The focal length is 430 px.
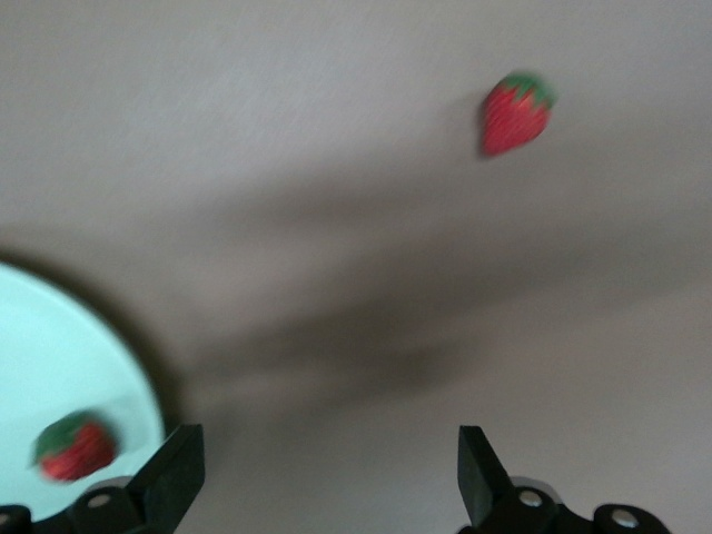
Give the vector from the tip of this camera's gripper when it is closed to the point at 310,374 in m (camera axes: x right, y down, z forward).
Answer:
(-0.018, -0.002, 0.087)

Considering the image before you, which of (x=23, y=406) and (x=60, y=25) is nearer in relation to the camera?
(x=60, y=25)

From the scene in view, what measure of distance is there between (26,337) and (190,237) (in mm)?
101

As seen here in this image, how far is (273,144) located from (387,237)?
0.251ft

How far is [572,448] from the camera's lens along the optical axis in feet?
0.939

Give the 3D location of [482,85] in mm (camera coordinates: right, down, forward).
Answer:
(63, -95, 218)

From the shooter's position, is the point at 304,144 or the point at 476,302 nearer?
the point at 304,144

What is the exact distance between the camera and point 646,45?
22.1 cm

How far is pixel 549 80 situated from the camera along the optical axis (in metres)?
0.221

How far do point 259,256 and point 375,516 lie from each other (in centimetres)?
18.9

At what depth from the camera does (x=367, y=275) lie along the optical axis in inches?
9.43

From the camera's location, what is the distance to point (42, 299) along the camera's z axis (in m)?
0.217

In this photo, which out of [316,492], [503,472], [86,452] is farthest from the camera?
[316,492]

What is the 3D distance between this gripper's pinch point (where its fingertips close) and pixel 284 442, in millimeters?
111

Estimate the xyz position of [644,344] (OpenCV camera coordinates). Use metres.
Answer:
(0.180, 0.046, 0.270)

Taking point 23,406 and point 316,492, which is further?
point 316,492

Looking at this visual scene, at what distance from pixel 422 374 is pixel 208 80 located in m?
0.196

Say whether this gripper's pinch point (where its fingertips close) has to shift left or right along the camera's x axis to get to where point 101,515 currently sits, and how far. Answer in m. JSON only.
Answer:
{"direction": "left", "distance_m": 0.048}

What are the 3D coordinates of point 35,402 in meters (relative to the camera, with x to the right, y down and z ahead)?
(-0.177, 0.071, 0.234)

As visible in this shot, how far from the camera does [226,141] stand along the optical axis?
0.213 meters

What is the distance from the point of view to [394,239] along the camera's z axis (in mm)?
236

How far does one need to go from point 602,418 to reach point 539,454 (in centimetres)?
4.8

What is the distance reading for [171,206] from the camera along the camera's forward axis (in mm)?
218

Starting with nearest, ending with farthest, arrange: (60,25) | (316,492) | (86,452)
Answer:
(60,25) → (86,452) → (316,492)

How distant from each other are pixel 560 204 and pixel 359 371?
0.148 meters

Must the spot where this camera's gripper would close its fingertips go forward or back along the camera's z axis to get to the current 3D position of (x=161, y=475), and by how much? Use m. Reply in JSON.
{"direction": "back", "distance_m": 0.046}

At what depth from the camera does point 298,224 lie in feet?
0.748
